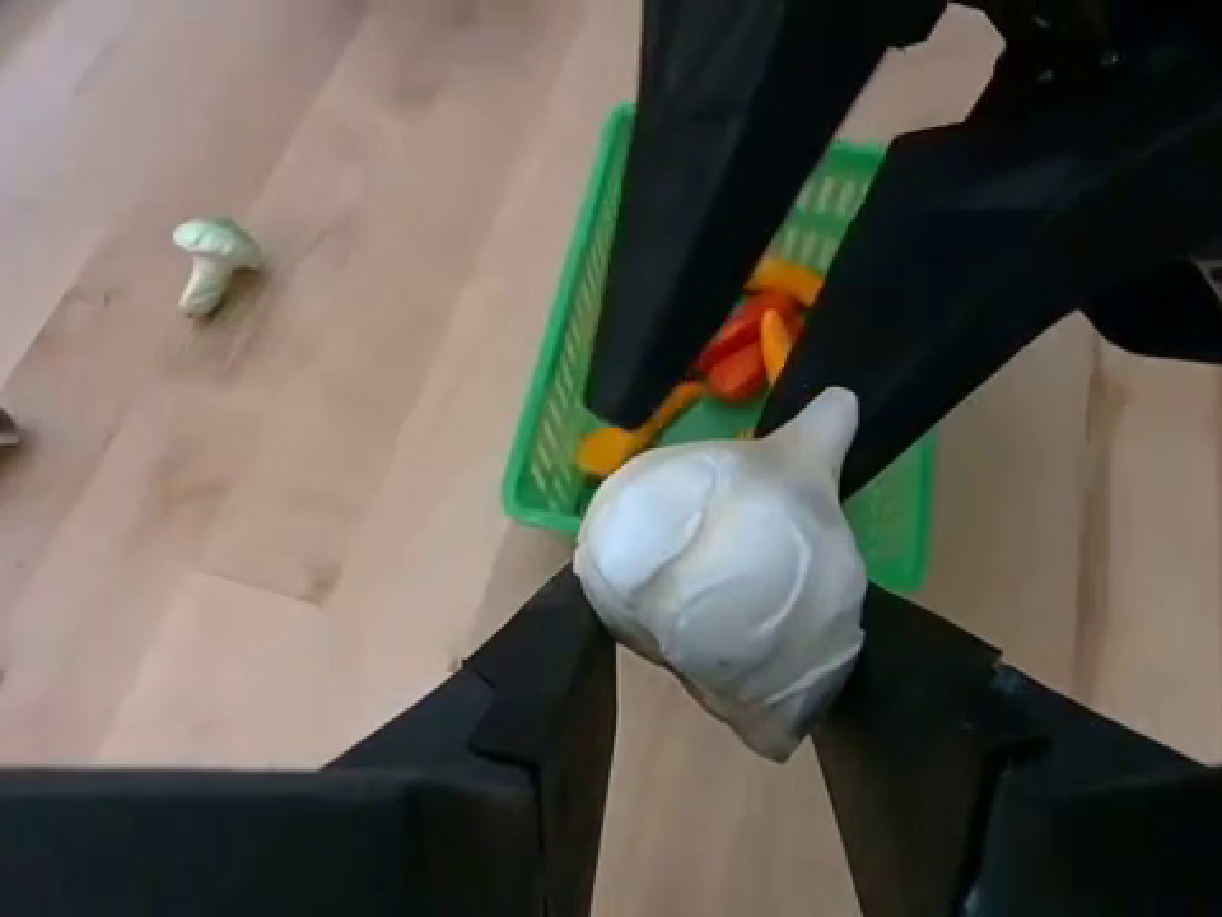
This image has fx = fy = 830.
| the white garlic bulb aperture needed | 2.7 cm |
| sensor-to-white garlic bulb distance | 7.6 cm |
